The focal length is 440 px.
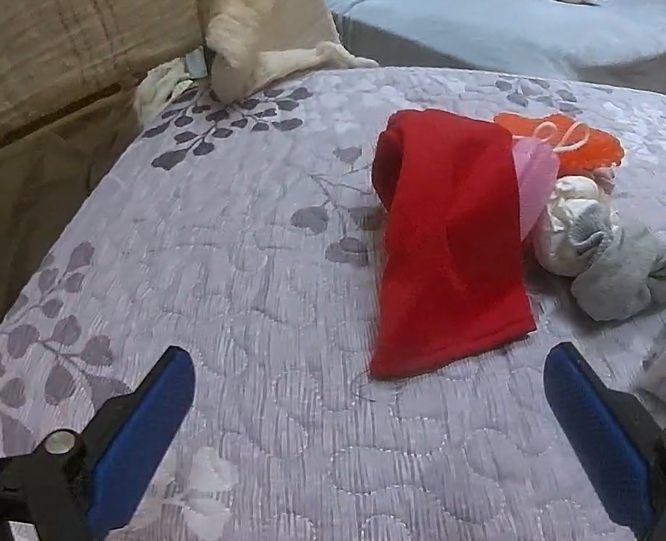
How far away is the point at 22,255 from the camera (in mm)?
1038

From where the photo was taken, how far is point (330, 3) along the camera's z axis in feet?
3.036

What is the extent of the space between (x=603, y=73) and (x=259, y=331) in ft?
2.525

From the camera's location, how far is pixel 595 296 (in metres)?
0.179

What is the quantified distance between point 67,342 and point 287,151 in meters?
0.204

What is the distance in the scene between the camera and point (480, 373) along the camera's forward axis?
0.184 m

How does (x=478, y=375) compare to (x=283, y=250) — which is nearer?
(x=478, y=375)

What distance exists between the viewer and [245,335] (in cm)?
20.6

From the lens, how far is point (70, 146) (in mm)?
1396

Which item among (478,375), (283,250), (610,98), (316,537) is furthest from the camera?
(610,98)

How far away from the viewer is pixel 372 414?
0.573 ft

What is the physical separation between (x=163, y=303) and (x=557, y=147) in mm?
226

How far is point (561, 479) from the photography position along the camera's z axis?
0.471ft

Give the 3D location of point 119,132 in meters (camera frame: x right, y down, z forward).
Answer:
(-0.792, -0.480, 1.423)

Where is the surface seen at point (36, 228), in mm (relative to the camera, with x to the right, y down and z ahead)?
(-907, -100, 1116)

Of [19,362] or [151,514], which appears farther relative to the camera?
[19,362]

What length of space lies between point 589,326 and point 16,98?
514mm

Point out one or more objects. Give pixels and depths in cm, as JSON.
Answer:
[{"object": "red cloth", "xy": [447, 250], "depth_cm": 18.0}, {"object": "grey sock", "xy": [628, 270], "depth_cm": 16.9}, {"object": "lilac quilted bed", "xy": [254, 278], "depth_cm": 23.2}, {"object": "white wad", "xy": [570, 214], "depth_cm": 19.1}, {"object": "blue bed", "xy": [548, 26], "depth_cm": 68.0}]
